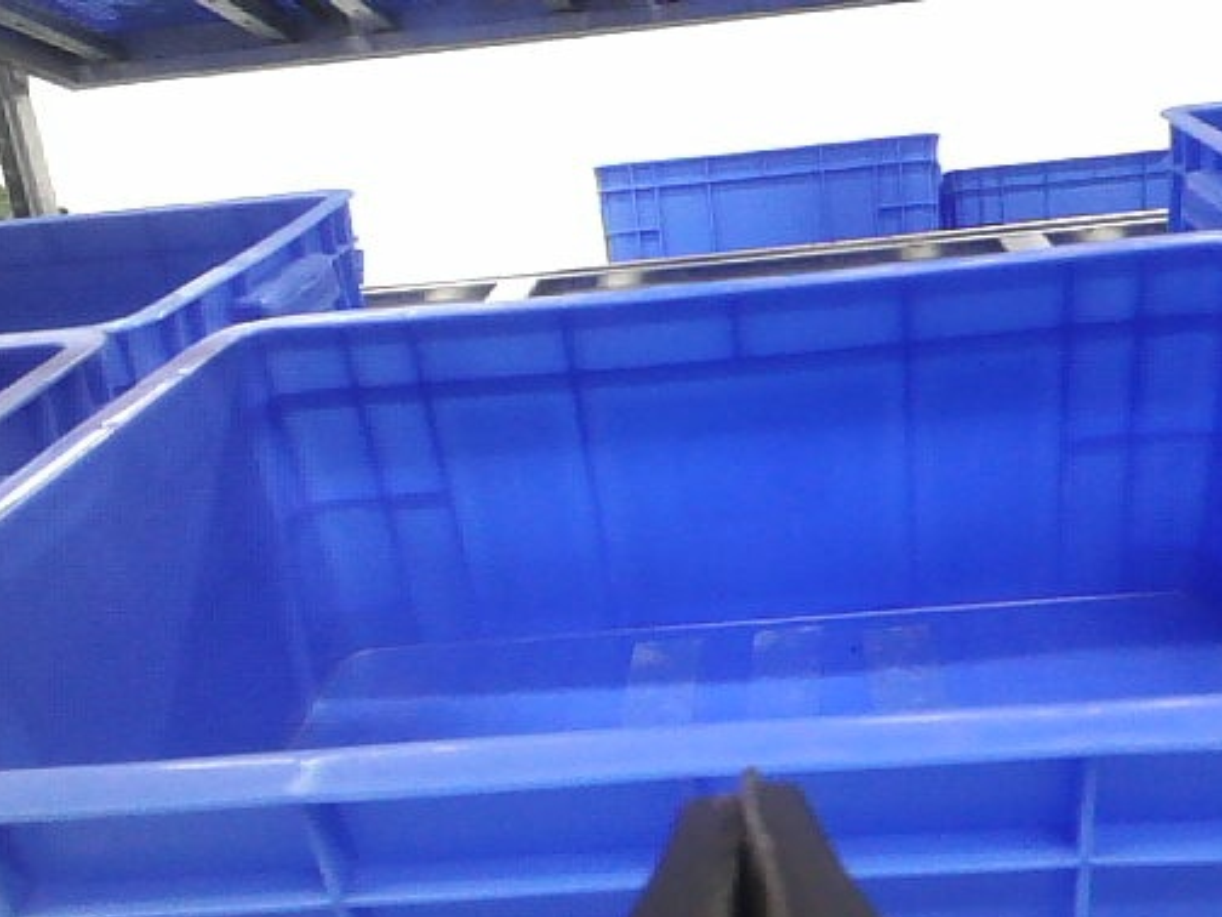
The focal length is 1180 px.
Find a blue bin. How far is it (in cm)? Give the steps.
Location: (849, 188)
Endpoints: (601, 215), (939, 181)
Size in pixels = √((939 − 601)² + (215 − 181)²) = 340 px
Actual size ≈ 40.5 cm
Distance from the camera = focal length × actual size / size in pixels = 1180 × 40.5 / 340 = 140.6 cm
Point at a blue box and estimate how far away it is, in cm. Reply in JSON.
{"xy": [1111, 183], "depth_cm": 167.6}
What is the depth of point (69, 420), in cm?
46.0
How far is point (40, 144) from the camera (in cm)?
186.9
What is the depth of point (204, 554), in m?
0.443
